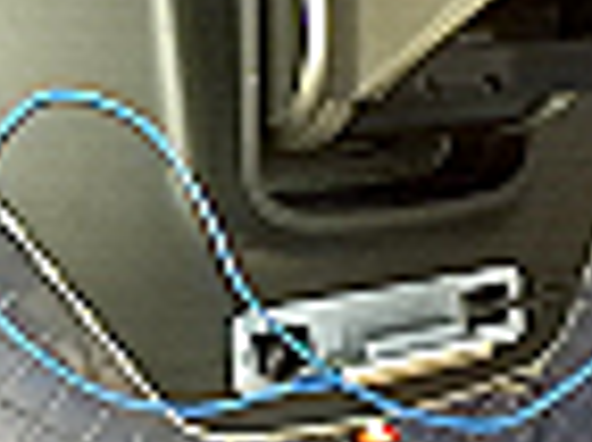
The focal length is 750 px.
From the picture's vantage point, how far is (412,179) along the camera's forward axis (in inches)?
20.24

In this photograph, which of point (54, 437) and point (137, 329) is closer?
point (137, 329)

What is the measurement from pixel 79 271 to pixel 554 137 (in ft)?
1.131

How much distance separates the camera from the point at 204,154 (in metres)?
0.413

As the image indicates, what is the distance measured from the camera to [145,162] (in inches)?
15.93

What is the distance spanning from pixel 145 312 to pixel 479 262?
234 mm

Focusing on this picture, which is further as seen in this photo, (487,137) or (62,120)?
(487,137)

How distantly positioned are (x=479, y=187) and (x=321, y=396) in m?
0.168

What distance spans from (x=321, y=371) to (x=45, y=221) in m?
0.186

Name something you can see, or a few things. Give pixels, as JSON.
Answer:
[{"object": "blue cable", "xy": [62, 129]}]

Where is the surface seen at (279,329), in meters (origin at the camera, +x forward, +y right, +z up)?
(0.446, -0.011, -0.065)

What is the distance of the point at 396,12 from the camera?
12.83 inches

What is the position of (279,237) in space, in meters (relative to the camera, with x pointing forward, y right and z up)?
(0.440, -0.011, -0.010)

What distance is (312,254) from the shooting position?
1.488ft

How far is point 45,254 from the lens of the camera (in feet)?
1.239

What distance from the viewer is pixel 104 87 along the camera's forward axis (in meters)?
0.394

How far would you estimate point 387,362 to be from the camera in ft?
1.462

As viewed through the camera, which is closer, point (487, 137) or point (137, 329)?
point (137, 329)
